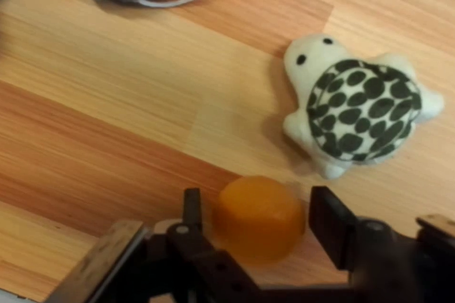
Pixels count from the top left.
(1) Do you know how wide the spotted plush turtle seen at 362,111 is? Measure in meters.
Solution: 0.066m
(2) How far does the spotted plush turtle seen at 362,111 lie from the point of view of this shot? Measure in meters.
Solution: 0.147m
